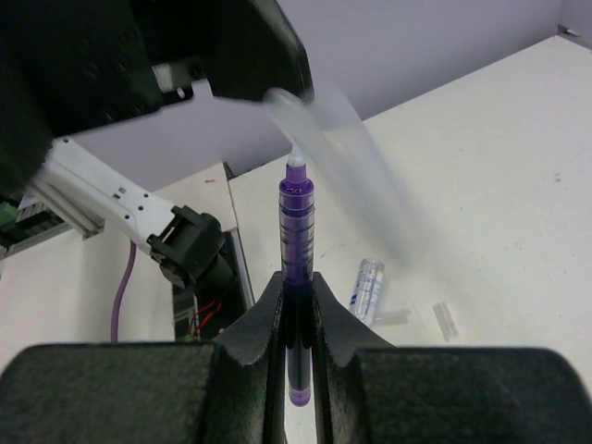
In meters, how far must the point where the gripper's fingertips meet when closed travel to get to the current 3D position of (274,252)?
0.422

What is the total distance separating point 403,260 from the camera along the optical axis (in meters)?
0.492

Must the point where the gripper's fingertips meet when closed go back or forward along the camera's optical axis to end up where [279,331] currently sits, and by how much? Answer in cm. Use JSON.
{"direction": "back", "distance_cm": 6.1}

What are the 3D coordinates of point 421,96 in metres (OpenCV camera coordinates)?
(0.229, -0.254, 0.702)

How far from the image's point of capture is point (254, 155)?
2.477 ft

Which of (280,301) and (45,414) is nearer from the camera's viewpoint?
(45,414)

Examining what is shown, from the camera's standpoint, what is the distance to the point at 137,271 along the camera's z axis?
2.055ft

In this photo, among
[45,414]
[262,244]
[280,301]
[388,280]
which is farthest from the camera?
[262,244]

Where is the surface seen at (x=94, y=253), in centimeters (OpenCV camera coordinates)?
(-39.9, 5.0, 69.0)

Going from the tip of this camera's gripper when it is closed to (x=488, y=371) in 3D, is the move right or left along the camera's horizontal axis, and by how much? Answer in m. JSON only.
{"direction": "right", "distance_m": 0.018}

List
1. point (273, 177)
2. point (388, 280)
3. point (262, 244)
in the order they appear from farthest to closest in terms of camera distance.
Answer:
point (273, 177) → point (262, 244) → point (388, 280)

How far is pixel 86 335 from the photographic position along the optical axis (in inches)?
22.48

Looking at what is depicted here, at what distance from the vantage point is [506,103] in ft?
2.035

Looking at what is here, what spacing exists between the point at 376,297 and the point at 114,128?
53.1 centimetres

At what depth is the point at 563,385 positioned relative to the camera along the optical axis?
0.103 feet

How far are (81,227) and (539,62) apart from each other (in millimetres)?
931

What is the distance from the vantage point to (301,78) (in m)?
0.115

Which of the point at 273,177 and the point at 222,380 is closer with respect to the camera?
the point at 222,380

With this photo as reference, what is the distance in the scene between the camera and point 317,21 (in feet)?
1.977

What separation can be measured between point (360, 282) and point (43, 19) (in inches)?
15.79

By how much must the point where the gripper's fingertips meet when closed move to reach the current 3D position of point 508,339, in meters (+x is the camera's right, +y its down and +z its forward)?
(0.225, 0.104, 0.243)

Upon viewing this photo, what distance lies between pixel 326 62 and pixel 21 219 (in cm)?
89.5

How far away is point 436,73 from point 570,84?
0.232m

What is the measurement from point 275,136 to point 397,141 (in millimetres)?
244

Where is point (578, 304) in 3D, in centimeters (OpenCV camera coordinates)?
(30.1, 8.4, 39.2)

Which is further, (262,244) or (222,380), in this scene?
(262,244)

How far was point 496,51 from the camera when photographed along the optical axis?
73.4 cm
